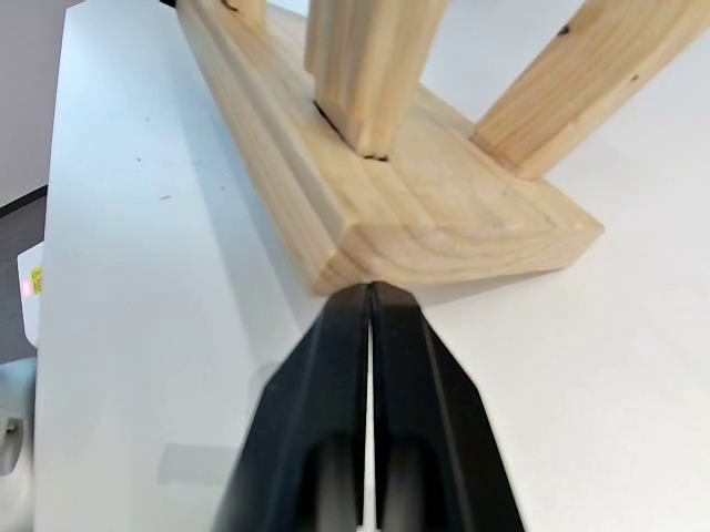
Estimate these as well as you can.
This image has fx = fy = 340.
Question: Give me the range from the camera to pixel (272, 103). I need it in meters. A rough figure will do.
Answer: ~0.11 metres

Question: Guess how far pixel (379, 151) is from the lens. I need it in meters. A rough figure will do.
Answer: ~0.11 metres

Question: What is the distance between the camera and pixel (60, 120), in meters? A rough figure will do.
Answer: ~0.34 metres

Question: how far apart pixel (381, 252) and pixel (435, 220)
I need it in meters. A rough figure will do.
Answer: ~0.02 metres

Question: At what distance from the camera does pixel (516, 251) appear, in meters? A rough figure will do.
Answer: ~0.14 metres

